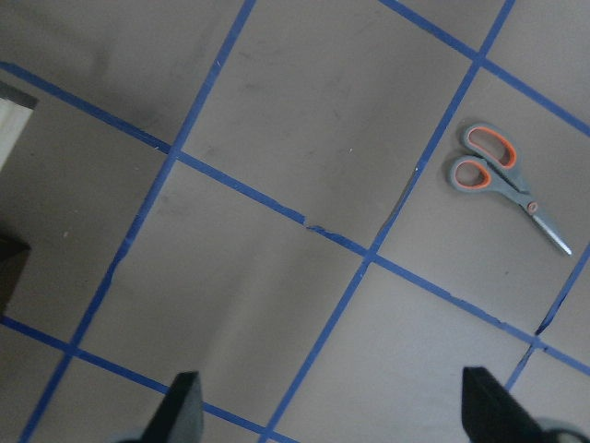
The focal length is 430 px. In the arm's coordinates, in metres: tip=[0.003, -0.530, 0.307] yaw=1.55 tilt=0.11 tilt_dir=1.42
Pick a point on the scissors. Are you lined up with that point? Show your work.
Scissors: at (501, 175)
Going straight down, the gripper lands at: (278, 245)
Error right in the image: about 0.252 m
Error up in the image: about 0.071 m
Image right, in the arm's axes = (cos(yaw), sin(yaw)) = (cos(1.55), sin(1.55)) = (0.021, 1.000)
Image up, in the arm's axes = (-sin(yaw), cos(yaw)) = (-1.000, 0.021)
Move = error right * image right + error up * image up = 0.252 * (0.021, 1.000) + 0.071 * (-1.000, 0.021) = (-0.066, 0.253) m
Goal = tip + move = (0.003, -0.530) + (-0.066, 0.253) = (-0.063, -0.277) m
Distance to move = sqrt((-0.066)^2 + 0.253^2) = 0.261 m
Lined up (within 0.02 m)? 0.261 >= 0.02, so no
